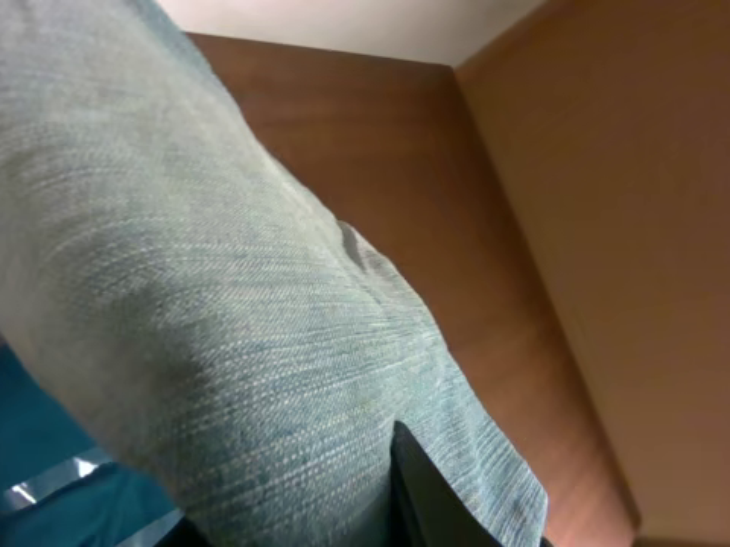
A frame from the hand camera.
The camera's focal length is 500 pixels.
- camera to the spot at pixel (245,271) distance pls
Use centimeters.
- About 9.0 centimeters.
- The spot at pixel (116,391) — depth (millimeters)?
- Roughly 70 millimeters from the viewpoint.
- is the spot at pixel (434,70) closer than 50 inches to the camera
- yep
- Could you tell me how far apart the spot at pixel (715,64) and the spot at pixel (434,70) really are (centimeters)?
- Around 37.3 centimeters, point to point.
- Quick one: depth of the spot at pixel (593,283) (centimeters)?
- Approximately 80.7 centimeters.
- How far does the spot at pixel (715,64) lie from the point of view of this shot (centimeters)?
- It's 66.0 centimeters away.
